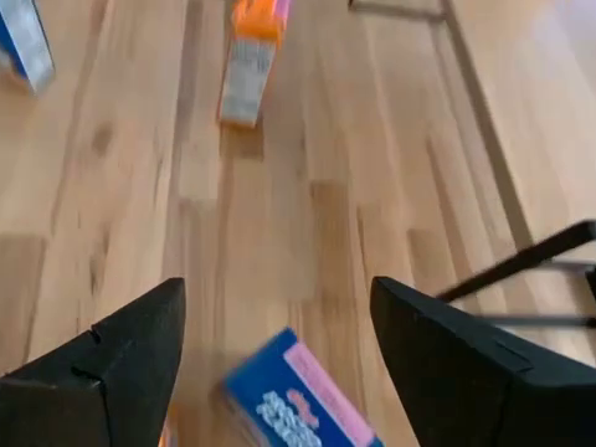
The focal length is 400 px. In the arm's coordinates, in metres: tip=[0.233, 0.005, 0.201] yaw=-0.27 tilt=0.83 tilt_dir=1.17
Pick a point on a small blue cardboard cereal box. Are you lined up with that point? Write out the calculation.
Small blue cardboard cereal box: pixel (279, 383)
Spot straight below the gripper: (217, 376)
Gap right in the image ≈ 0.021 m
Gap up in the image ≈ -0.015 m
Image right, in the arm's axes = (cos(yaw), sin(yaw)) = (cos(-0.27), sin(-0.27)) = (0.964, -0.267)
Image up, in the arm's axes = (-sin(yaw), cos(yaw)) = (0.267, 0.964)
Move = gap right · image right + gap up · image up = 0.021 · (0.964, -0.267) + (-0.015) · (0.267, 0.964) = (0.016, -0.020) m
New position = tip + move = (0.233, 0.005) + (0.016, -0.020) = (0.249, -0.015) m
Length of the move = √(0.016² + (-0.020)²) = 0.026 m
Lined up (within 0.02 m)? 0.026 ≥ 0.02, so no
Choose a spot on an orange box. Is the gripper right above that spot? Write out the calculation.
Orange box: pixel (252, 31)
Spot straight below the gripper: (217, 376)
Gap right in the image ≈ 0.010 m
Gap up in the image ≈ 0.234 m
Image right, in the arm's axes = (cos(yaw), sin(yaw)) = (cos(-0.27), sin(-0.27)) = (0.964, -0.267)
Image up, in the arm's axes = (-sin(yaw), cos(yaw)) = (0.267, 0.964)
Move = gap right · image right + gap up · image up = 0.010 · (0.964, -0.267) + 0.234 · (0.267, 0.964) = (0.072, 0.223) m
New position = tip + move = (0.233, 0.005) + (0.072, 0.223) = (0.305, 0.228) m
Length of the move = √(0.072² + 0.223²) = 0.234 m
Lined up (within 0.02 m)? 0.234 ≥ 0.02, so no
